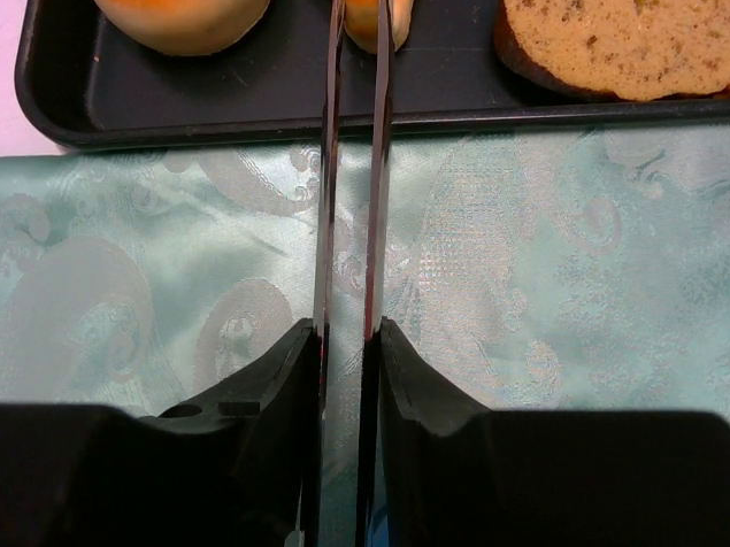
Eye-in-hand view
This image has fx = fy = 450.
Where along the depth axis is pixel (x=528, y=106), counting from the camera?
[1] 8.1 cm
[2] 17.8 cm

2

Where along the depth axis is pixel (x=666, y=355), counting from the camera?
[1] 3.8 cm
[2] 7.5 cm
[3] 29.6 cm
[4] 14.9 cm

4

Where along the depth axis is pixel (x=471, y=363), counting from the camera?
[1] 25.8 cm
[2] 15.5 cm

2

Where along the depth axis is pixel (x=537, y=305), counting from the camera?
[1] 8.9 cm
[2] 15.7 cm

2

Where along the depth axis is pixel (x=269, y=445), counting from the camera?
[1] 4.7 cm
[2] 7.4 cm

2

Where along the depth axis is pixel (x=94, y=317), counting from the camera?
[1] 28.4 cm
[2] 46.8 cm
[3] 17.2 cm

3

